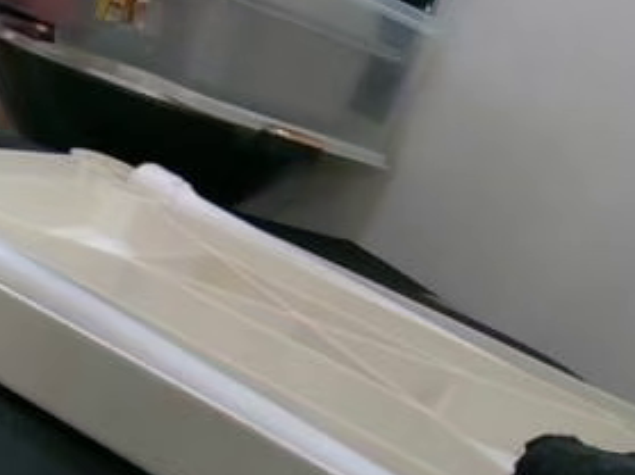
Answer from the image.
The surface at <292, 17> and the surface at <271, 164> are 5.1 in apart.
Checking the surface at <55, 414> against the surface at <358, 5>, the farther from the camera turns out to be the surface at <358, 5>.
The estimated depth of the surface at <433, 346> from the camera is 17.1 in.
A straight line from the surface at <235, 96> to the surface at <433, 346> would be 17.2 in long.
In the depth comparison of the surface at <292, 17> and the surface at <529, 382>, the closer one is the surface at <529, 382>.
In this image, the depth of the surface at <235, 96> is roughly 32.1 in.
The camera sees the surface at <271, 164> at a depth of 33.6 in.
